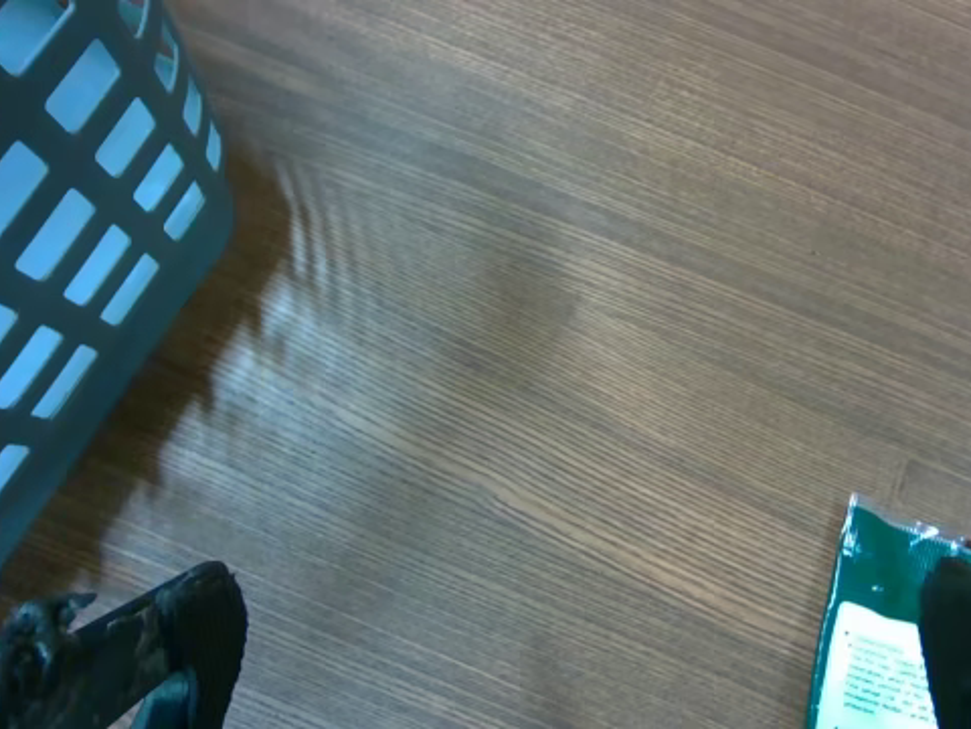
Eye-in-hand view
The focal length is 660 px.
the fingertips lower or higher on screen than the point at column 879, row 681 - Higher.
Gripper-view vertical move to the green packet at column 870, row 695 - Down.
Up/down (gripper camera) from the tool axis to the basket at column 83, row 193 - Up.
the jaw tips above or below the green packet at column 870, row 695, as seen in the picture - Above.
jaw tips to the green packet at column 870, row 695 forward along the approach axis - 10.3 centimetres.
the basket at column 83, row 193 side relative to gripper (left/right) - Left.
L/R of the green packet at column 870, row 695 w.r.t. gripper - Right.
